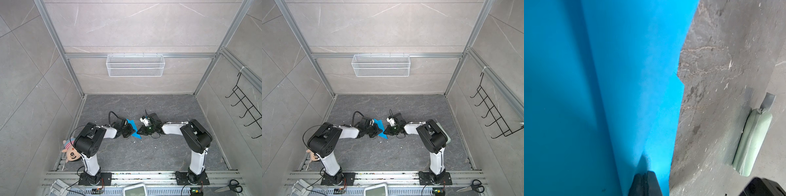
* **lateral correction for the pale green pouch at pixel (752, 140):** right
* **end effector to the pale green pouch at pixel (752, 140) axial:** 24 centimetres
